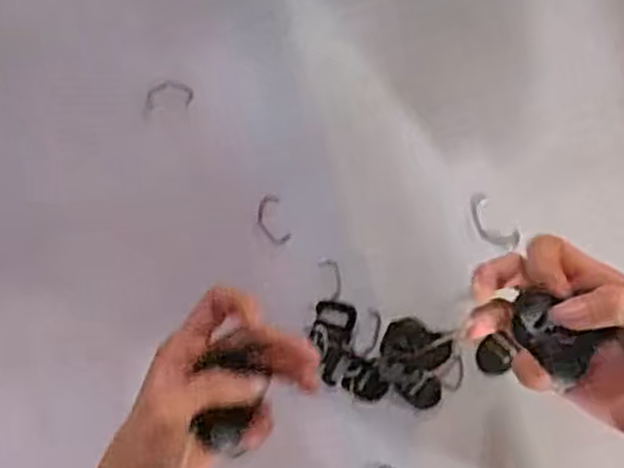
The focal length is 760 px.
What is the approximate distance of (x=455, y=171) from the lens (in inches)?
19.34

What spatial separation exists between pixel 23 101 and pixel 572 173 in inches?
14.40

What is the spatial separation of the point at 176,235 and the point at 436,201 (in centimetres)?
17.0

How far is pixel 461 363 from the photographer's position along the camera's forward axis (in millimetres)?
481

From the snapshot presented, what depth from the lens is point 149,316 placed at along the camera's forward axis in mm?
494

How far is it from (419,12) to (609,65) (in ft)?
0.41

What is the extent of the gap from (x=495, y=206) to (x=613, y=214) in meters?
0.07

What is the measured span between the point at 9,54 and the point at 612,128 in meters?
0.40

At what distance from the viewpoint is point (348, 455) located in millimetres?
484

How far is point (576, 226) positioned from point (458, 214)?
76mm

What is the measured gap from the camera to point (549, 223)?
490 millimetres

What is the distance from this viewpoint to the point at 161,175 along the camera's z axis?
0.50 metres

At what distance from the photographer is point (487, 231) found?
0.49 m

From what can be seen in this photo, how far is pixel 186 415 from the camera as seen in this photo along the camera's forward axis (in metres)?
0.36

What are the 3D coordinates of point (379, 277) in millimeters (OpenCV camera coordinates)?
(43, 28, 488)

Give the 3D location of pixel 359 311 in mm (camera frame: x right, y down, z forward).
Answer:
(30, 50, 486)

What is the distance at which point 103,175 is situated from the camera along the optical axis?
0.50 meters

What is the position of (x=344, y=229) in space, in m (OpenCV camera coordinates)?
(0.021, -0.003, 0.489)
